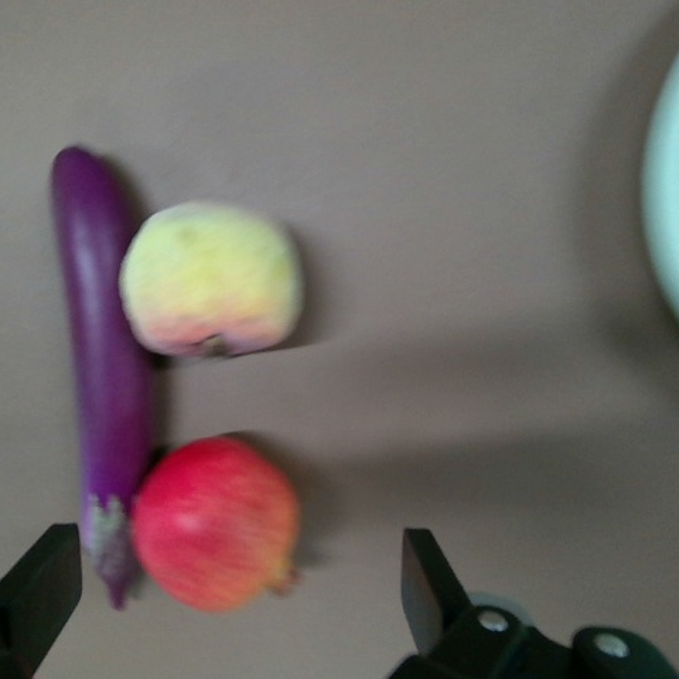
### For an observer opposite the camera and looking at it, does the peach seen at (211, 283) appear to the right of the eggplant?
no

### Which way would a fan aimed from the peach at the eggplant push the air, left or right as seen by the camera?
left

